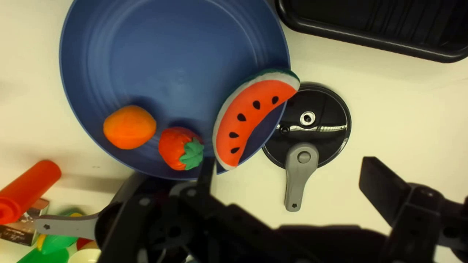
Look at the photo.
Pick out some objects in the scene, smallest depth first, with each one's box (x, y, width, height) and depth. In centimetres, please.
watermelon slice toy: [212, 69, 88, 101]; 28.6 cm
red bottle: [0, 160, 61, 65]; 29.5 cm
orange fruit toy: [103, 105, 53, 44]; 30.5 cm
orange fruit toy: [158, 127, 46, 44]; 31.0 cm
black plastic tray: [275, 0, 193, 63]; 31.4 cm
blue plate: [60, 0, 229, 180]; 32.4 cm
green plastic toy: [41, 209, 42, 46]; 36.9 cm
brown box: [0, 199, 49, 47]; 38.6 cm

